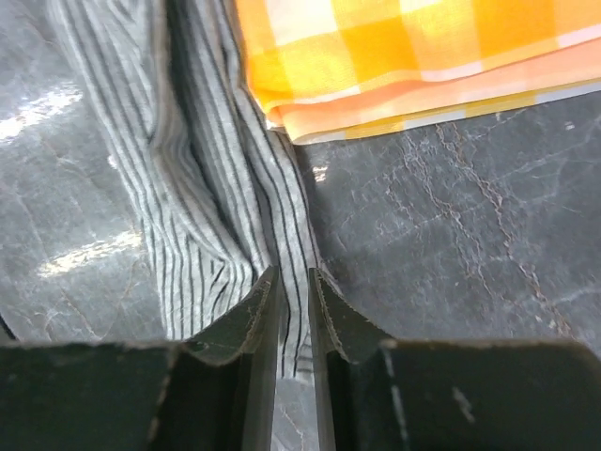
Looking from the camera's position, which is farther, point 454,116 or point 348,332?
point 454,116

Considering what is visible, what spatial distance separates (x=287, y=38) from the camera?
0.151 m

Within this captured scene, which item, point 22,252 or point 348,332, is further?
point 22,252

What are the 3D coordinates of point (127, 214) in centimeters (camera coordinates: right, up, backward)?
(-10.0, 0.7, -21.3)

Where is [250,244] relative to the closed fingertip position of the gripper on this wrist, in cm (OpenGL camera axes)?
(-2.0, 1.2, -2.0)

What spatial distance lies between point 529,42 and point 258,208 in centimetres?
12.7

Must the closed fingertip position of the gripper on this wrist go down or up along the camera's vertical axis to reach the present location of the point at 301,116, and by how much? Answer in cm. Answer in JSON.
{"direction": "up", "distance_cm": 6.6}

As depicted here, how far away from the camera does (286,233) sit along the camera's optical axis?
0.175 m

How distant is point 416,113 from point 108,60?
0.441 ft

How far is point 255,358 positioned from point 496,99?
0.475ft

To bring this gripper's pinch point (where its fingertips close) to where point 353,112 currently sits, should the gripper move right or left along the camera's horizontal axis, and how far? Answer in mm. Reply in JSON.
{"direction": "right", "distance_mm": 25}

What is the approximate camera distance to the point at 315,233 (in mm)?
192

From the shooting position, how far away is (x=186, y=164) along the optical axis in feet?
0.526

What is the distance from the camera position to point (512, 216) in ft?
0.554

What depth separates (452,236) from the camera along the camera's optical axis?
0.178 m

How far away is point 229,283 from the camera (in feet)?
0.597

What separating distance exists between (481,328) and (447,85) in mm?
124

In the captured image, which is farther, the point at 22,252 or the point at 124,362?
the point at 22,252

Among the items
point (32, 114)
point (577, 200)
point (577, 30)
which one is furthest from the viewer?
point (32, 114)

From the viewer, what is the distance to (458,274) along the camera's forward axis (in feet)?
0.603

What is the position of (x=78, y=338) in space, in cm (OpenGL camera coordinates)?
(-15.6, -7.9, -25.8)

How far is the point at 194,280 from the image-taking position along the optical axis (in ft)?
0.625

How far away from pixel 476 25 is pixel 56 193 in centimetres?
23.5

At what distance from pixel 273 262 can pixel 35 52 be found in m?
0.166

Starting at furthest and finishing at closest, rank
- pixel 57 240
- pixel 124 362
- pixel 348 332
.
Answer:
pixel 57 240
pixel 348 332
pixel 124 362

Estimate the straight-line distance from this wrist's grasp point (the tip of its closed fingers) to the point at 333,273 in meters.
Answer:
0.054

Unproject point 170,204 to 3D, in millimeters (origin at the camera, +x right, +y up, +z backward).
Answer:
(-54, 9, -155)
